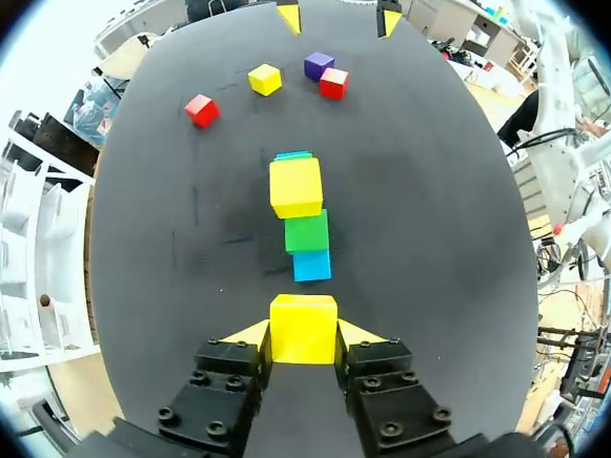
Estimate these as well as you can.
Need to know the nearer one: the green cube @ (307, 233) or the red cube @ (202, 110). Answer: the green cube
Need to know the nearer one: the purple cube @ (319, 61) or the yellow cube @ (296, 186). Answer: the yellow cube
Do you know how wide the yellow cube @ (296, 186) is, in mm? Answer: 30 mm
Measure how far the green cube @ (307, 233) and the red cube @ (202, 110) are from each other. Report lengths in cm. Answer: 21.1 cm
